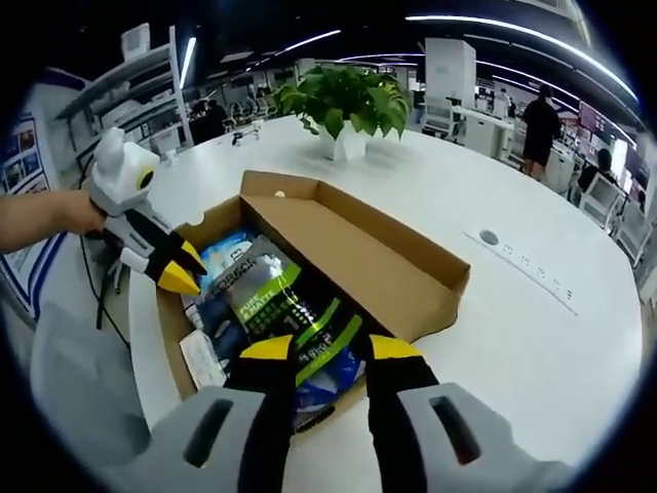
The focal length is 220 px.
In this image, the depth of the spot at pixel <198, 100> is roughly four hundred thirty-nine centimetres.
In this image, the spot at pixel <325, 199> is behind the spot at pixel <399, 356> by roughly thirty-one centimetres.
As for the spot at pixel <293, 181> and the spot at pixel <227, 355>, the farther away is the spot at pixel <293, 181>.
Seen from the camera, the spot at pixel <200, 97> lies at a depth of four hundred thirty-seven centimetres.
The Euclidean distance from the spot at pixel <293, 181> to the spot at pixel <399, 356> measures thirty-four centimetres.
